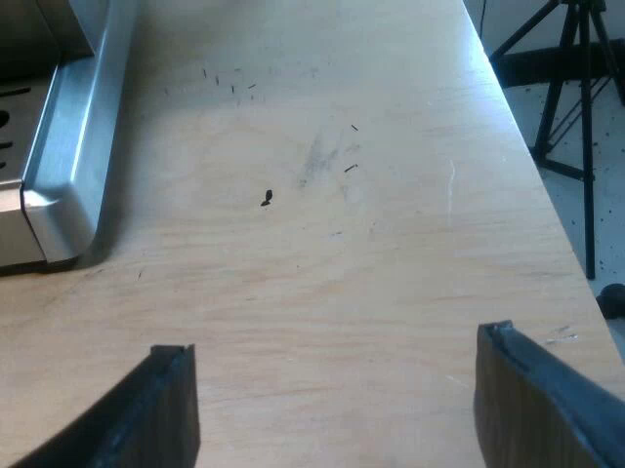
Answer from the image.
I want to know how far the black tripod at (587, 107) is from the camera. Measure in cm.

114cm

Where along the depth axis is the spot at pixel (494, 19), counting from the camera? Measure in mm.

1196mm

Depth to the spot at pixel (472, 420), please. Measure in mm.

271mm

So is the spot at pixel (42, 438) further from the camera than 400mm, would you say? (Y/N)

N

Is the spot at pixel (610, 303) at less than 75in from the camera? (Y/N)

Y

